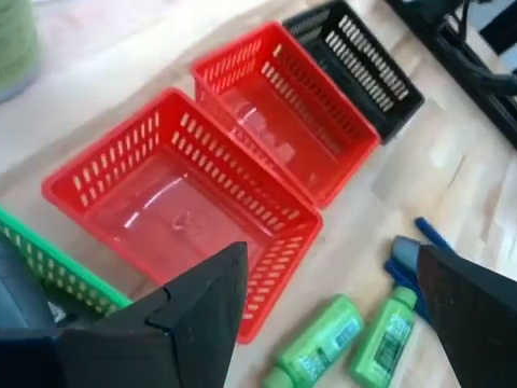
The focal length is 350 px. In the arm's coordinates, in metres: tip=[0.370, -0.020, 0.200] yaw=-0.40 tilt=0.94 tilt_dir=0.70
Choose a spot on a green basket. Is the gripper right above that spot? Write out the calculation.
Green basket: at (60, 273)
Where the gripper would land: (180, 319)
Gap right in the picture: about -0.078 m
Gap up in the picture: about 0.015 m
Picture right, in the arm's axes = (cos(yaw), sin(yaw)) = (cos(-0.40), sin(-0.40)) = (0.921, -0.389)
Picture up, in the arm's axes = (-sin(yaw), cos(yaw)) = (0.389, 0.921)
Move = gap right * picture right + gap up * picture up = -0.078 * (0.921, -0.389) + 0.015 * (0.389, 0.921) = (-0.066, 0.044) m
New position = tip + move = (0.370, -0.020) + (-0.066, 0.044) = (0.304, 0.024) m
Distance to move = sqrt((-0.066)^2 + 0.044^2) = 0.079 m
Lined up (within 0.02 m)? 0.079 >= 0.02, so no
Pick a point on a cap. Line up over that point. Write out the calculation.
Cap: at (403, 294)
Where the gripper would land: (180, 319)
Gap right in the picture: about 0.200 m
Gap up in the picture: about 0.033 m
Picture right, in the arm's axes = (cos(yaw), sin(yaw)) = (cos(-0.40), sin(-0.40)) = (0.921, -0.389)
Picture up, in the arm's axes = (-sin(yaw), cos(yaw)) = (0.389, 0.921)
Move = gap right * picture right + gap up * picture up = 0.200 * (0.921, -0.389) + 0.033 * (0.389, 0.921) = (0.197, -0.047) m
New position = tip + move = (0.370, -0.020) + (0.197, -0.047) = (0.567, -0.067) m
Distance to move = sqrt(0.197^2 + (-0.047)^2) = 0.203 m
Lined up before moving (within 0.02 m)? 0.203 >= 0.02, so no
